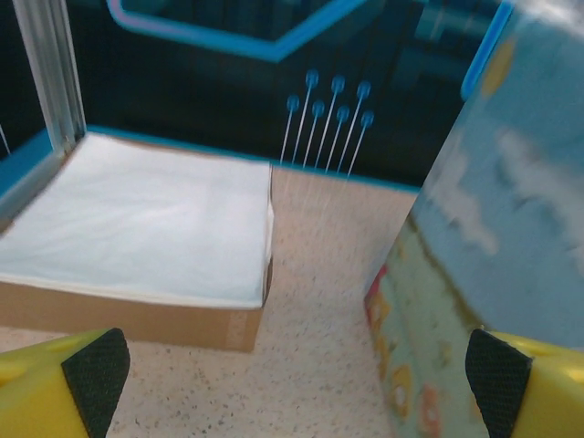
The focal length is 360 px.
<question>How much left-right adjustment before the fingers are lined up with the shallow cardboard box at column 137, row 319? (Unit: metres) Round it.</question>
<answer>That's 0.12 metres to the left.</answer>
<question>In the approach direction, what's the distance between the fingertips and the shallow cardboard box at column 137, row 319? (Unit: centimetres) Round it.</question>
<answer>Estimated 13 centimetres.</answer>
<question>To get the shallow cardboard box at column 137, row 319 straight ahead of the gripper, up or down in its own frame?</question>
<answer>Shift down.</answer>
